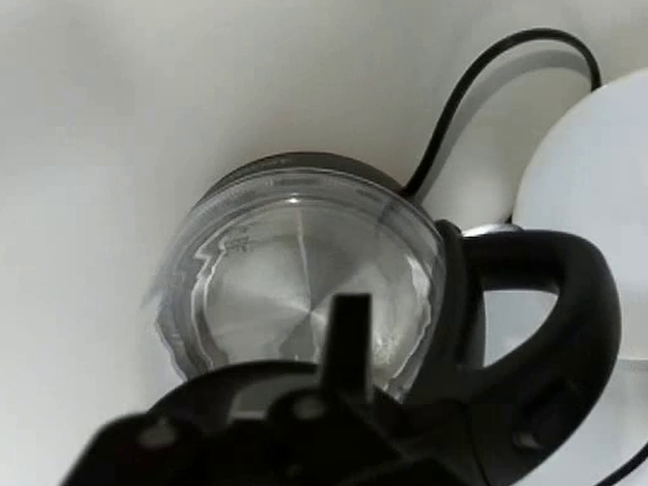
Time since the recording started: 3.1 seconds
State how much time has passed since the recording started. 3.1 seconds have passed since the recording started.
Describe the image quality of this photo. Somewhat soft and grainy
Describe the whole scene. A transparent kettle with a shiny metal bottom and a curved black handle stands on a plain white surface. A black cord loops behind it, and a rounded white object is partly visible at the right. Dark parts cover the bottom of the view.
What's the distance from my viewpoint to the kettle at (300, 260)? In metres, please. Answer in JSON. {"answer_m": 0.457}
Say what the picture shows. A clear-sided kettle with a black handle sits on a white surface, seen from above.
